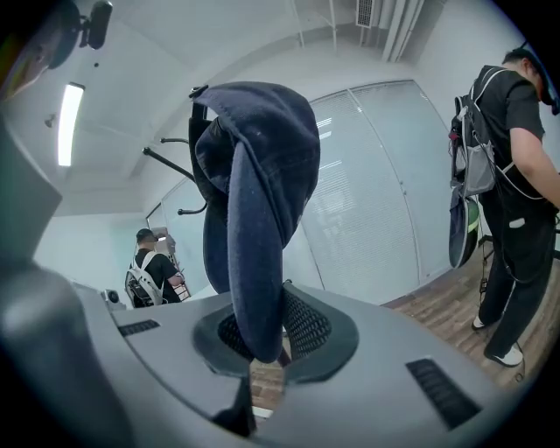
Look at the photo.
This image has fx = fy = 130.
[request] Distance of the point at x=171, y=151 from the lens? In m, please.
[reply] ~1.636 meters
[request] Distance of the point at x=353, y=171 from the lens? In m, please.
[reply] ~1.081 meters
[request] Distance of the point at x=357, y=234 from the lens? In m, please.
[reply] ~1.131 meters
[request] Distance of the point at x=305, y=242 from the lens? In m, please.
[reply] ~1.277 meters
